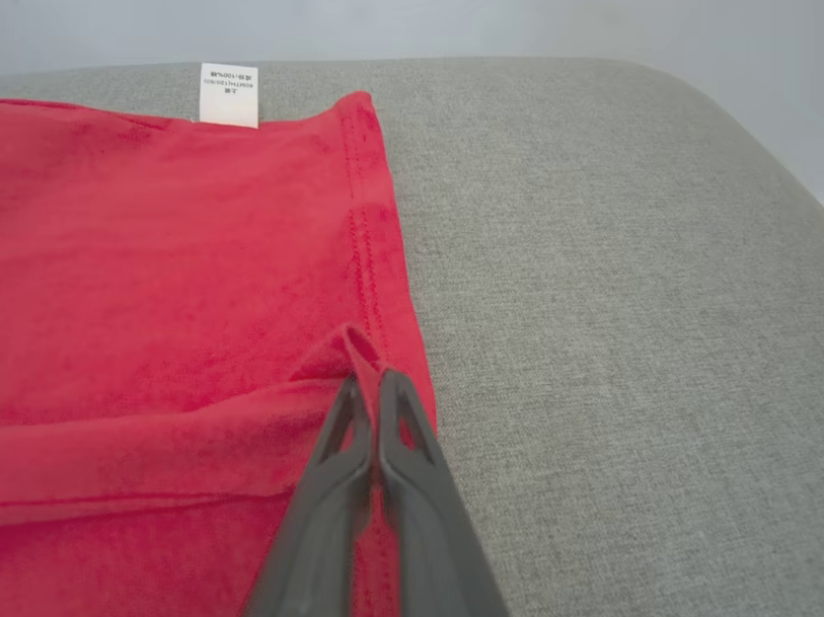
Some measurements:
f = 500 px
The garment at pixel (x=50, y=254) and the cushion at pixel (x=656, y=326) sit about 22 cm from each other.
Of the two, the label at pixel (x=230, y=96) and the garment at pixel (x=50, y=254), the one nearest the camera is the garment.
